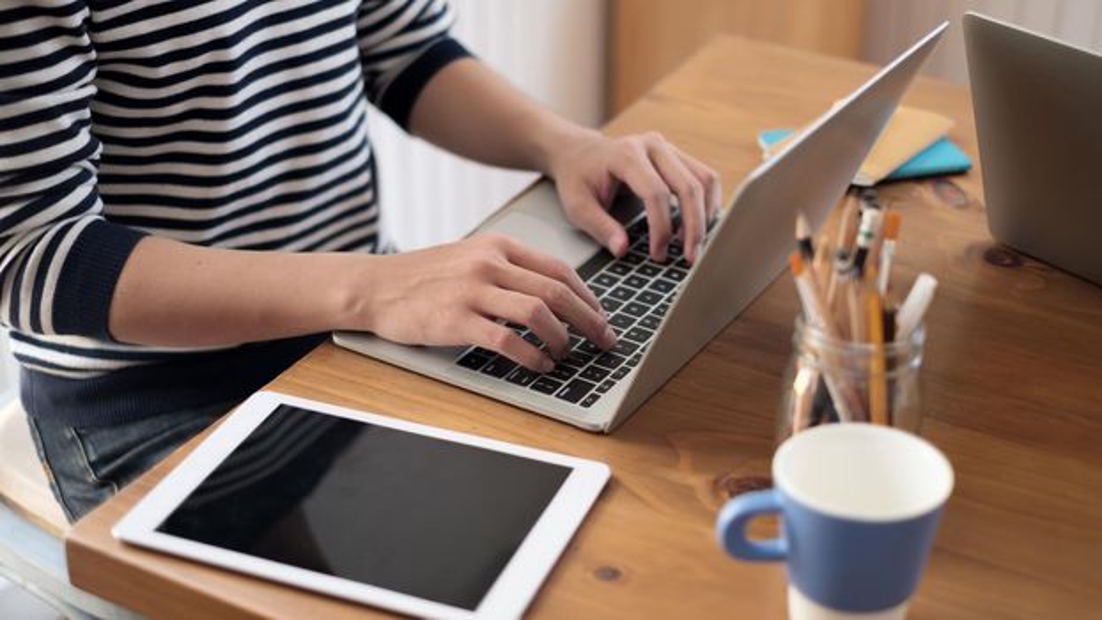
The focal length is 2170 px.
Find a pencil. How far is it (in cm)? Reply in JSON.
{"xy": [828, 328], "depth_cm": 138.9}
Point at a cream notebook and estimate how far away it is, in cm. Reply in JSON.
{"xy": [893, 142], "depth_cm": 191.3}
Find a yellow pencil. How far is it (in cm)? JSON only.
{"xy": [876, 349], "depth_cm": 138.4}
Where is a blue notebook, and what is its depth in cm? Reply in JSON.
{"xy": [911, 167], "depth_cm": 190.0}
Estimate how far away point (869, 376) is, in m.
1.392
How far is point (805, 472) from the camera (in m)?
1.331
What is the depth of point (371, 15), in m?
2.069
